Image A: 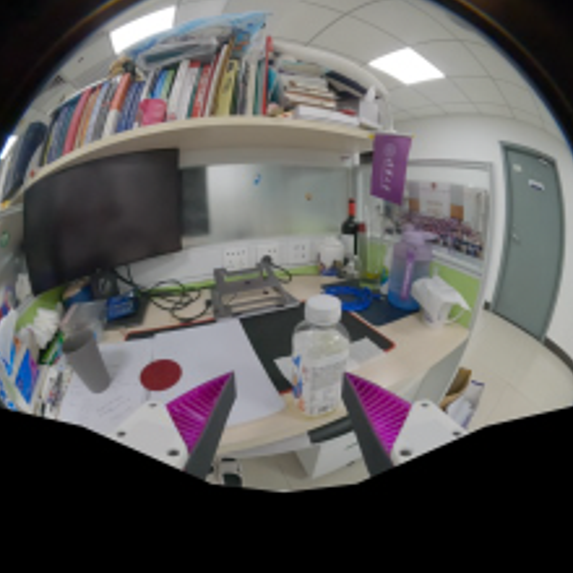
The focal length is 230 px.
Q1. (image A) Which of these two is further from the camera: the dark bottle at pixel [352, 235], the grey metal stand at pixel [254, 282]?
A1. the dark bottle

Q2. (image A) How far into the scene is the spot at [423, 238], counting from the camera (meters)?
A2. roughly 0.504m

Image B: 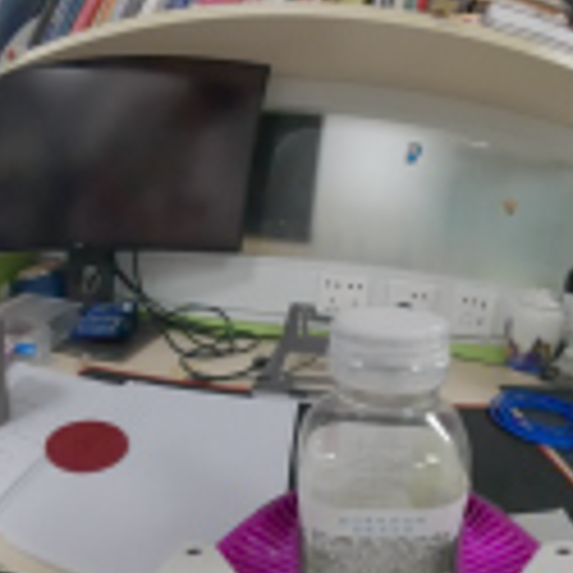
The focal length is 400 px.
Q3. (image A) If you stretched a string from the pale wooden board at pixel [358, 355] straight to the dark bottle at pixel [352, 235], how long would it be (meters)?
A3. roughly 0.516m

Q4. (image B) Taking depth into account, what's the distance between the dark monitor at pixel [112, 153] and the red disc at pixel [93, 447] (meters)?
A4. roughly 0.451m

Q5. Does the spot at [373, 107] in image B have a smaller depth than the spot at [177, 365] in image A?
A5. no

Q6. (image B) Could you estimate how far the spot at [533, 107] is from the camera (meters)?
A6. roughly 0.544m

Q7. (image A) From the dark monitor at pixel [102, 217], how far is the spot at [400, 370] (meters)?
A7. roughly 0.790m

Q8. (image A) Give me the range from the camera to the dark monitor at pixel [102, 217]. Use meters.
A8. roughly 0.438m

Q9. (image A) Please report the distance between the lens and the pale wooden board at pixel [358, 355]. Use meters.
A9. roughly 0.420m

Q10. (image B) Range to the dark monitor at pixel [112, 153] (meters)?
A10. roughly 0.576m

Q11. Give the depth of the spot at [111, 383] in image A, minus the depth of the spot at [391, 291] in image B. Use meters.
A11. -0.365m

